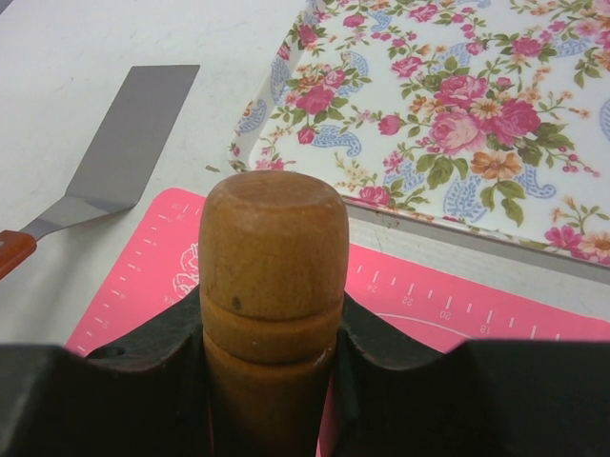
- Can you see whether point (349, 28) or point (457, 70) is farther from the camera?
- My answer is point (349, 28).
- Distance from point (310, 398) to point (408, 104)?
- Close to 8.9 inches.
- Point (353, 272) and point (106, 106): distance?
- About 10.3 inches.
